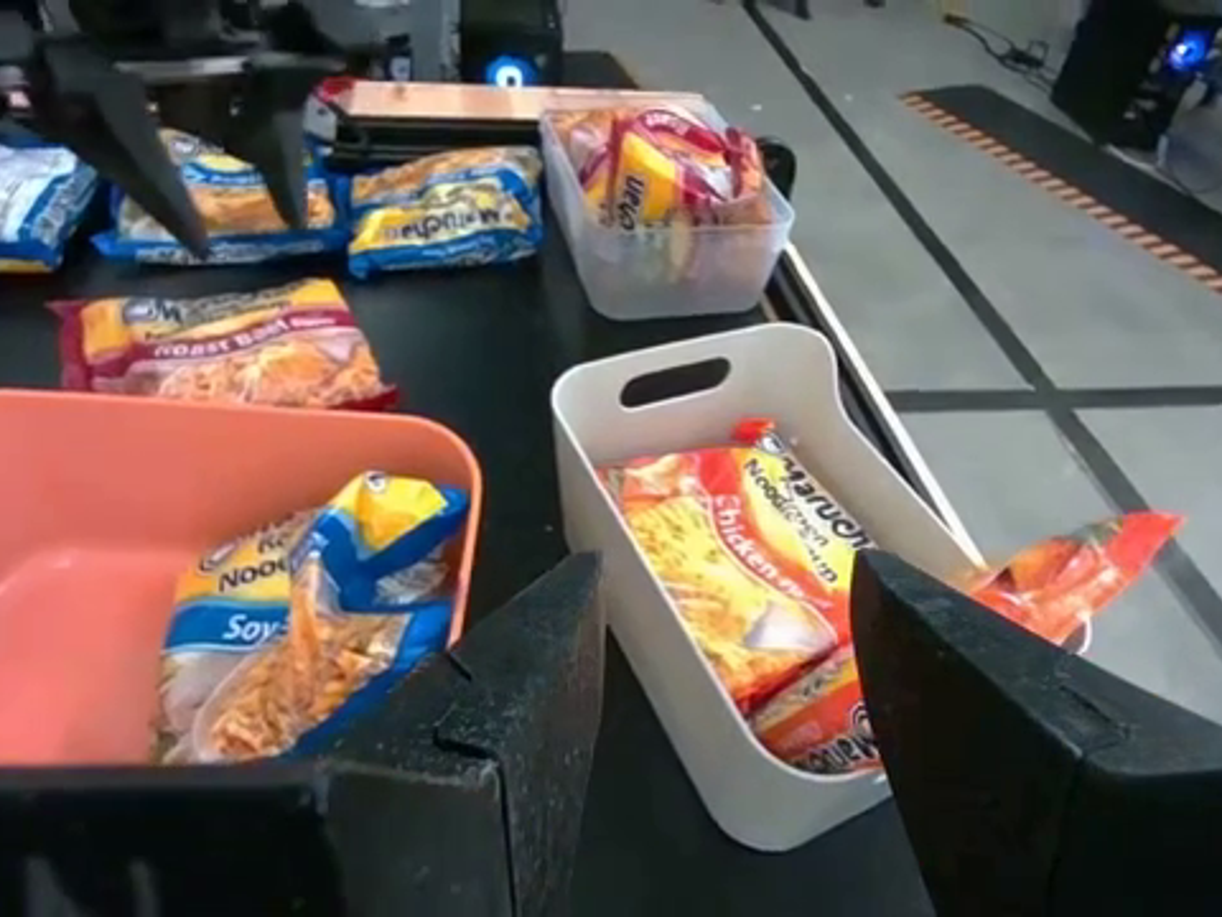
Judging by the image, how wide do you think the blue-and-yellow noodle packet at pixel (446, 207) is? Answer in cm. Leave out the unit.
11.6
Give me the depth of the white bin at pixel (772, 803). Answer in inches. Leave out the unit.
10.0
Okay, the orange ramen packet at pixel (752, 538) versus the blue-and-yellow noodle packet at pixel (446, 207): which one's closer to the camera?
orange ramen packet
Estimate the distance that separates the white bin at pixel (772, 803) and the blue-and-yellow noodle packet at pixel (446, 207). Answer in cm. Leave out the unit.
41.1
